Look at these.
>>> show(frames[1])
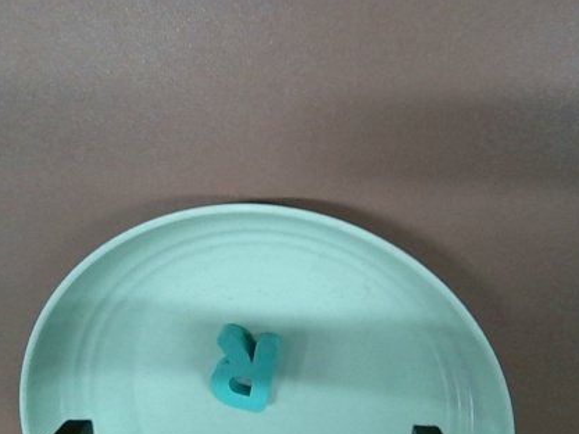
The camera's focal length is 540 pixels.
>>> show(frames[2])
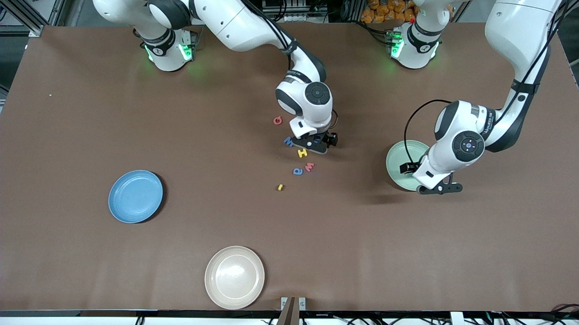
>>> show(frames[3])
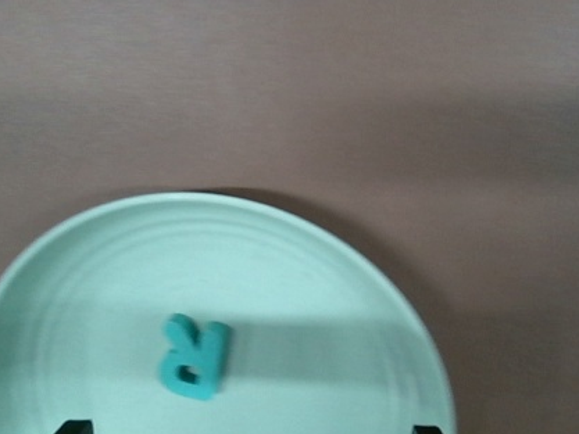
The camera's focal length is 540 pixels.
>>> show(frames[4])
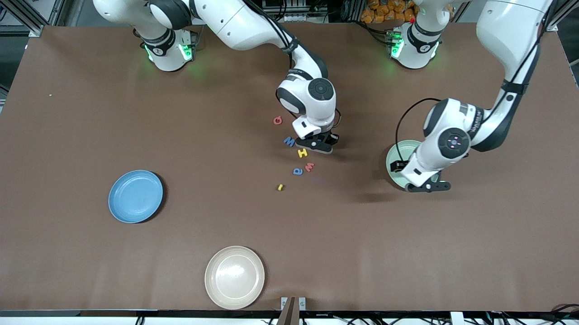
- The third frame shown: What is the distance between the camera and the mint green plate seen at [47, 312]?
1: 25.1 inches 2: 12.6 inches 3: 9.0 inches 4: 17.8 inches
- 3
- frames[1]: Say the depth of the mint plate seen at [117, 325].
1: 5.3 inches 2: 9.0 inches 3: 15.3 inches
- 2
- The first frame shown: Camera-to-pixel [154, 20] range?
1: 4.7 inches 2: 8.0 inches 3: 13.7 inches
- 2
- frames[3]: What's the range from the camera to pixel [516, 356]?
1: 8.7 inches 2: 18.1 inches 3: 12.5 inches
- 1
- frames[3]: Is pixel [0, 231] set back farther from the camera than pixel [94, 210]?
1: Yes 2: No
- 1
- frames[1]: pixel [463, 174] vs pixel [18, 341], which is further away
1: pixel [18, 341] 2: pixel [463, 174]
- 1
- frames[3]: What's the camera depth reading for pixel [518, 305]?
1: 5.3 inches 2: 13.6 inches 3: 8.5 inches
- 3
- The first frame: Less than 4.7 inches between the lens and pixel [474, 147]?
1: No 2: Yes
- 1
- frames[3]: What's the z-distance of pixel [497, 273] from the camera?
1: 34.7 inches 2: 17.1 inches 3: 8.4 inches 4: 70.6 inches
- 3
